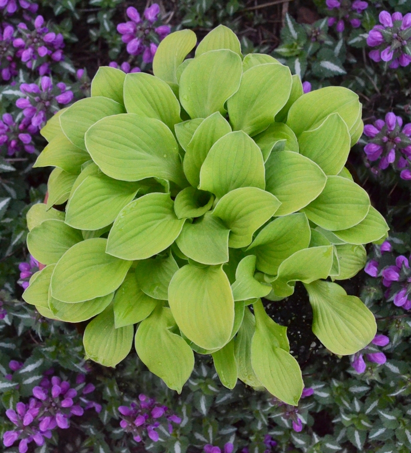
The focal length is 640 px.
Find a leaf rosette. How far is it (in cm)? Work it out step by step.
Position in the image: (202, 213)
Endpoints: (47, 125), (373, 316)
Size in pixels = √((373 − 47)² + (316 − 125)²) = 378 px
Physical size ≈ 22.4 cm
Depth = focal length × physical size ÷ size in pixels = 640 × 22.4 ÷ 378 = 37.9 cm
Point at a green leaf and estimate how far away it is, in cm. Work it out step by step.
Position in the image: (275, 359)
Endpoints: (255, 304), (292, 405)
Size in pixels = √((292 − 255)² + (405 − 304)²) = 108 px
Physical size ≈ 6.3 cm
Depth = focal length × physical size ÷ size in pixels = 640 × 6.3 ÷ 108 = 37.3 cm
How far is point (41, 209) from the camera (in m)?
0.434
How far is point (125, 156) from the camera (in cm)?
36.6
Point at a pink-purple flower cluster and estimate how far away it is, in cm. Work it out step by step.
Position in the image: (145, 418)
Endpoints: (121, 418), (180, 418)
Size in pixels = 180 − 121 = 59 px
Physical size ≈ 4.7 cm
Depth = focal length × physical size ÷ size in pixels = 640 × 4.7 ÷ 59 = 51.0 cm
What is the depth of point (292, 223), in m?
0.354
